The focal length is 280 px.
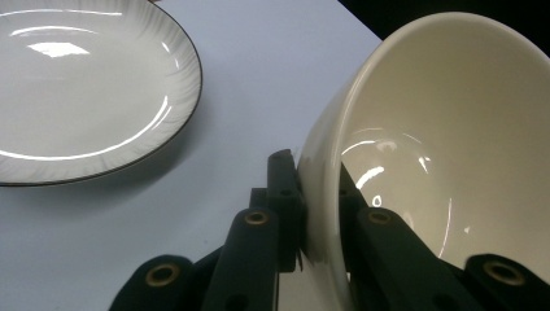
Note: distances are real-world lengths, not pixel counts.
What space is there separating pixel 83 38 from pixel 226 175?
0.157 m

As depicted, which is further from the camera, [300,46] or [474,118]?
[300,46]

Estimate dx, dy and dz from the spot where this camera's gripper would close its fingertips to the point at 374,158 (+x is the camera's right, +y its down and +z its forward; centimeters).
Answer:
(3.9, -0.6, 2.4)

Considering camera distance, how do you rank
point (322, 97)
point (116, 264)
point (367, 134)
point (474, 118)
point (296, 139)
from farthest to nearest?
1. point (322, 97)
2. point (296, 139)
3. point (116, 264)
4. point (367, 134)
5. point (474, 118)

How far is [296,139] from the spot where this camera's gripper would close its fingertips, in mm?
144

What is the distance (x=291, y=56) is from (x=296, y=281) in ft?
0.749

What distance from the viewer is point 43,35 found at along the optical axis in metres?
0.208

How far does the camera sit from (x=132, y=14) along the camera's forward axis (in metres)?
0.230

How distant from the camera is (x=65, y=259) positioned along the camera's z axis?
0.155m

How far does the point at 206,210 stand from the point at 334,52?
0.821 feet

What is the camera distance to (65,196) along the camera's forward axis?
169mm

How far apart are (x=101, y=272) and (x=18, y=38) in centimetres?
17.8

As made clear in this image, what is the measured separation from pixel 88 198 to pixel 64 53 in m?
0.117

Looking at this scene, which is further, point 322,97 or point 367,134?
point 322,97

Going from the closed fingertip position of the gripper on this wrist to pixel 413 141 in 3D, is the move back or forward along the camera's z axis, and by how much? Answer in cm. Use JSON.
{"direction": "forward", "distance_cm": 2.1}

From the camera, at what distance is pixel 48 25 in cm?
21.2

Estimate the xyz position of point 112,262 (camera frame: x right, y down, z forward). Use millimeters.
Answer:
(-94, 62, 162)

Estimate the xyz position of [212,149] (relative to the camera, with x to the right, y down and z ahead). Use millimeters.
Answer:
(-49, -5, 220)

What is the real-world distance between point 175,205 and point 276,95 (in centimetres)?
14.2

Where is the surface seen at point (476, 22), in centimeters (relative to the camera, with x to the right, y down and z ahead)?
(6.3, -4.2, 8.7)

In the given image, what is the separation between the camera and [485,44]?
9.3 centimetres

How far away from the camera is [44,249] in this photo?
0.504ft

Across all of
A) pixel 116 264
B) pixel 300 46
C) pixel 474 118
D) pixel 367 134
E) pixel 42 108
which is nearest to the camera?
pixel 474 118

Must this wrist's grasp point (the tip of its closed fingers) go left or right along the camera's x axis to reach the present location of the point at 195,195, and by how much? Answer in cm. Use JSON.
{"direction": "left", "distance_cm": 6.6}

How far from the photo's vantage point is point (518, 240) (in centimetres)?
10.8

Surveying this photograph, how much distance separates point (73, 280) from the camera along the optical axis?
152 millimetres

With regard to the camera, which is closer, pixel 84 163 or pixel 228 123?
pixel 84 163
